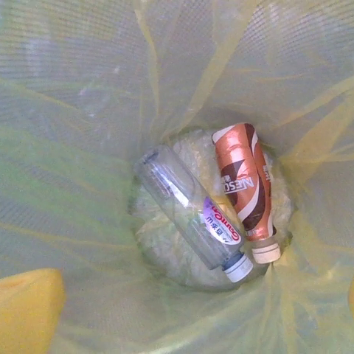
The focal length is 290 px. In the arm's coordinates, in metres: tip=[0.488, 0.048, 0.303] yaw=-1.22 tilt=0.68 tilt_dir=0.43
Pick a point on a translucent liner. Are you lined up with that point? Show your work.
Translucent liner: at (77, 110)
Where the gripper would land if it went straight down: (220, 253)
Gap right in the picture ≈ -0.107 m
Gap up in the picture ≈ 0.113 m
Picture right, in the arm's axes = (cos(yaw), sin(yaw)) = (cos(-1.22), sin(-1.22)) = (0.344, -0.939)
Picture up, in the arm's axes = (-sin(yaw), cos(yaw)) = (0.939, 0.344)
Move = gap right × picture right + gap up × picture up = -0.107 × (0.344, -0.939) + 0.113 × (0.939, 0.344) = (0.069, 0.139) m
Target = tip + move = (0.488, 0.048) + (0.069, 0.139) = (0.557, 0.187) m
Length of the move = √(0.069² + 0.139²) = 0.155 m
Lined up (within 0.02 m)? 0.155 ≥ 0.02, so no
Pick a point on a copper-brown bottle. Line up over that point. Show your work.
Copper-brown bottle: at (244, 187)
Where the gripper would land if it went straight down: (220, 253)
Gap right in the picture ≈ 0.029 m
Gap up in the picture ≈ 0.074 m
Picture right, in the arm's axes = (cos(yaw), sin(yaw)) = (cos(-1.22), sin(-1.22)) = (0.344, -0.939)
Picture up, in the arm's axes = (-sin(yaw), cos(yaw)) = (0.939, 0.344)
Move = gap right × picture right + gap up × picture up = 0.029 × (0.344, -0.939) + 0.074 × (0.939, 0.344) = (0.079, -0.002) m
Target = tip + move = (0.488, 0.048) + (0.079, -0.002) = (0.567, 0.046) m
Length of the move = √(0.079² + (-0.002)²) = 0.079 m
Lined up before the move (within 0.02 m)? 0.079 ≥ 0.02, so no
